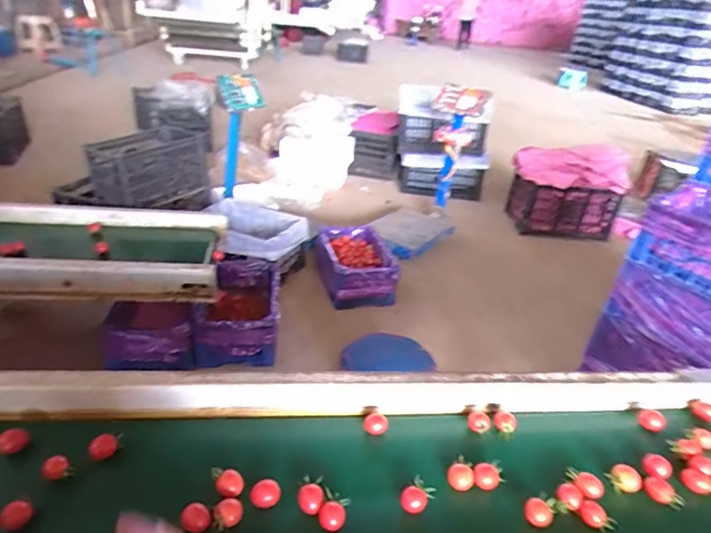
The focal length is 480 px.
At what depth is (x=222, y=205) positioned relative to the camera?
2.146 metres

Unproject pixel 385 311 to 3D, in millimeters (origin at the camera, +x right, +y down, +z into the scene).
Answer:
(119, 178, 1895)

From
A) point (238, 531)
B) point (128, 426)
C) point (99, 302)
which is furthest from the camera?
point (99, 302)

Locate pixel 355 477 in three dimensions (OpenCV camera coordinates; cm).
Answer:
(0.0, 27.0, 61.4)

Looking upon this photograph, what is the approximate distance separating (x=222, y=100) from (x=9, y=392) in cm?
173.6

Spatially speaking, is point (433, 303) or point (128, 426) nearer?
point (128, 426)

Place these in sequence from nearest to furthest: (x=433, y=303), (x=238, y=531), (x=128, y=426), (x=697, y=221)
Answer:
(x=238, y=531) → (x=128, y=426) → (x=697, y=221) → (x=433, y=303)

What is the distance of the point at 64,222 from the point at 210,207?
1.963ft

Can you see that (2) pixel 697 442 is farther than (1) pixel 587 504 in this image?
Yes

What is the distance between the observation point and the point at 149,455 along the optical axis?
62.7 cm

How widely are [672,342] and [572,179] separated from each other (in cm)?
147.0

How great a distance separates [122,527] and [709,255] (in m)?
1.285

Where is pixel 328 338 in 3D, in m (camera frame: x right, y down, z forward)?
(-0.107, 0.283, 1.891)

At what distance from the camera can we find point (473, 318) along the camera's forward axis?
1.901 meters

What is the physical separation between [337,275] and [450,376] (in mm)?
1083

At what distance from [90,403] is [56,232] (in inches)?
45.95

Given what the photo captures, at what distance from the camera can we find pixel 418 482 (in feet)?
1.885

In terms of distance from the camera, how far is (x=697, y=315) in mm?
1186

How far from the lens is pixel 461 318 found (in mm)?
1908

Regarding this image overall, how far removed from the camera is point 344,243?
2048mm

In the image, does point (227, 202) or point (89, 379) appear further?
point (227, 202)

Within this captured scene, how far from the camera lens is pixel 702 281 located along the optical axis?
45.68 inches

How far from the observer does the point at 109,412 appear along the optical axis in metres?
0.646
